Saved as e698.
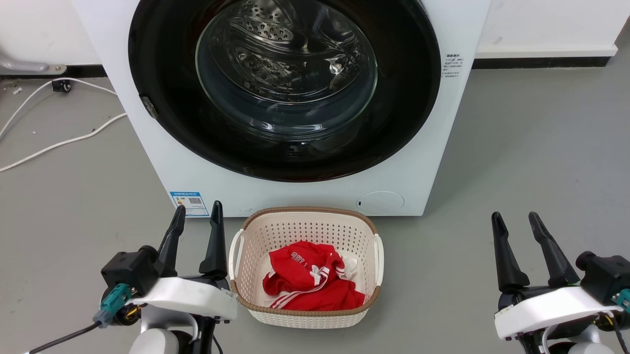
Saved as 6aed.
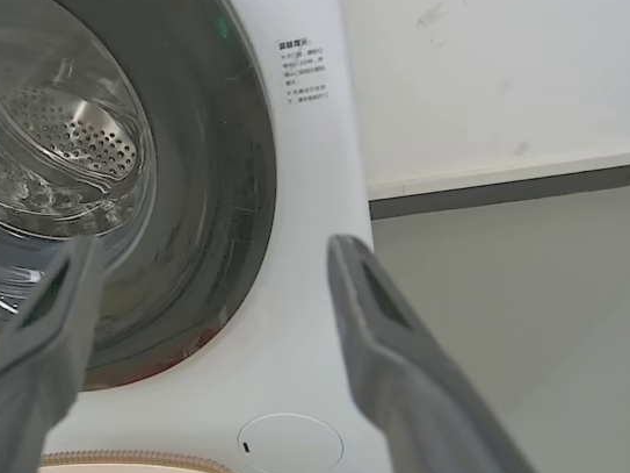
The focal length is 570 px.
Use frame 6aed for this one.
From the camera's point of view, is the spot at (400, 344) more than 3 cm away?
Yes.
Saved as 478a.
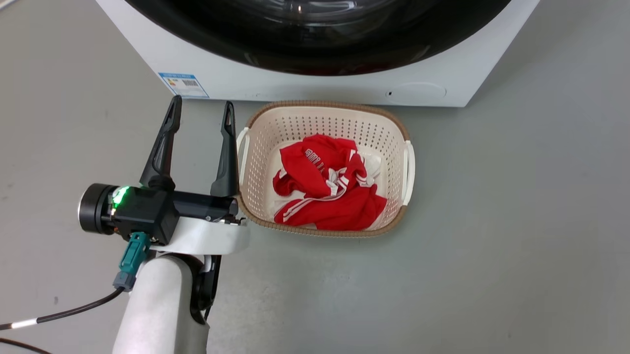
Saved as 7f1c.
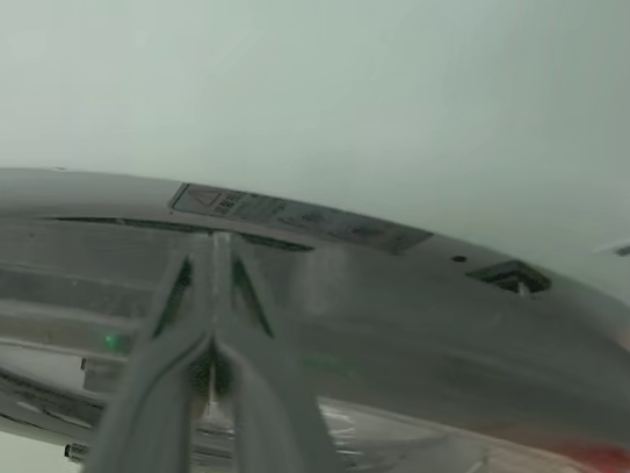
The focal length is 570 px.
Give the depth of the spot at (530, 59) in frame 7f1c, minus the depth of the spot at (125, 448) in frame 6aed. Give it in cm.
-52.9 cm.
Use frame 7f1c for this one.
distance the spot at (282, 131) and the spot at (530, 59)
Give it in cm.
4.8 cm.
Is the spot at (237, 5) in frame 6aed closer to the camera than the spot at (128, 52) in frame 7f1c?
No.
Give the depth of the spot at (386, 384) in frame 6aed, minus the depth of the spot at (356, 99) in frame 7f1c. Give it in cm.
-3.0 cm.
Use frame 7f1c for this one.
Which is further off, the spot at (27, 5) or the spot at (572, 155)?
The spot at (572, 155).
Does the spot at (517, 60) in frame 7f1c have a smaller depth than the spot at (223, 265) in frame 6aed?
Yes.
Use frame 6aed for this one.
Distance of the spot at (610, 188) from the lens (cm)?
112.6 cm.
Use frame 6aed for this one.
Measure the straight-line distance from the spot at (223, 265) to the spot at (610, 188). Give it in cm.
90.0 cm.
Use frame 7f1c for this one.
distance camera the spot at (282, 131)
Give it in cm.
12.4 cm.
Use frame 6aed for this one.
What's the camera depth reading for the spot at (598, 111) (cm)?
105.3 cm.
